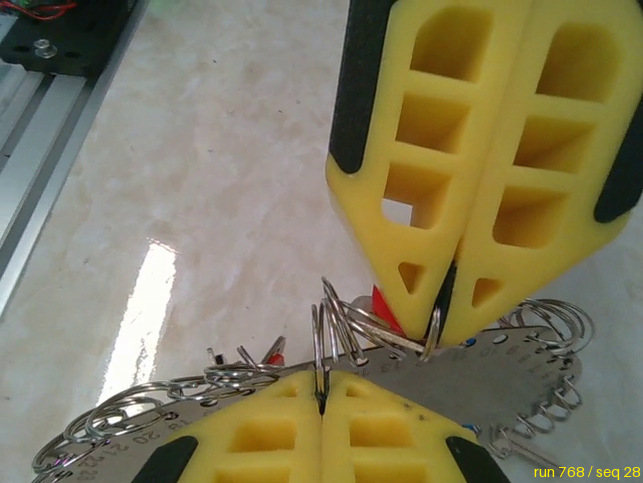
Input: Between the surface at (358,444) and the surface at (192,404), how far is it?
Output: approx 2.1 inches
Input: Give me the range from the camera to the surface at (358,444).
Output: About 2.9 inches.
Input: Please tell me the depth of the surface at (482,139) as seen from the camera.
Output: The depth is 2.4 inches.
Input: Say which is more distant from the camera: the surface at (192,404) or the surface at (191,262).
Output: The surface at (191,262), by depth.
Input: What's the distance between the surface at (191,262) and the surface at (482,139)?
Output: The distance is about 7.5 inches.
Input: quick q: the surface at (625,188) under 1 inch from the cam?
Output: no
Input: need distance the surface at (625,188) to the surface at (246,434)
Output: About 3.0 inches.
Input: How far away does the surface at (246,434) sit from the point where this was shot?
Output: 2.8 inches or so.
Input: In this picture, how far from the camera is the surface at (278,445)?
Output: It's about 2.9 inches away.
